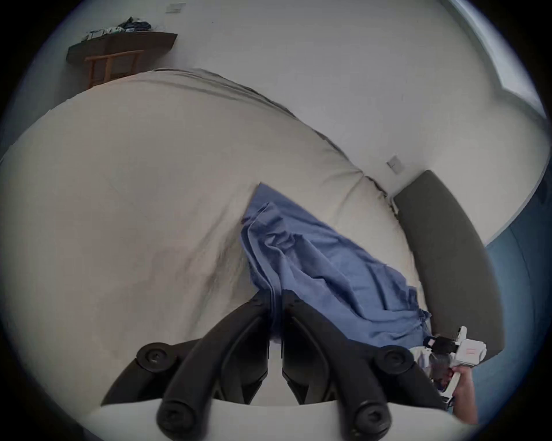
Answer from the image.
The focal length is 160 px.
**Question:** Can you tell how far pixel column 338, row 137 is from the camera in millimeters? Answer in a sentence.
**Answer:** I'd estimate 1038 millimeters.

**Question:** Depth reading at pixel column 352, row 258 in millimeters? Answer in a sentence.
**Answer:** The depth is 394 millimeters.

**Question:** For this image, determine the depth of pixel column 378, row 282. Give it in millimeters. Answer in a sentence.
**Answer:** Its depth is about 394 millimeters.

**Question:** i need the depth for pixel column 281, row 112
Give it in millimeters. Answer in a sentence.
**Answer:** The depth is 862 millimeters.

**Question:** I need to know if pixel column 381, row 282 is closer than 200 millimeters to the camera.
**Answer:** No.

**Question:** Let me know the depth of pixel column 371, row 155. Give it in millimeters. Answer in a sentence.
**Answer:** I'd estimate 1077 millimeters.

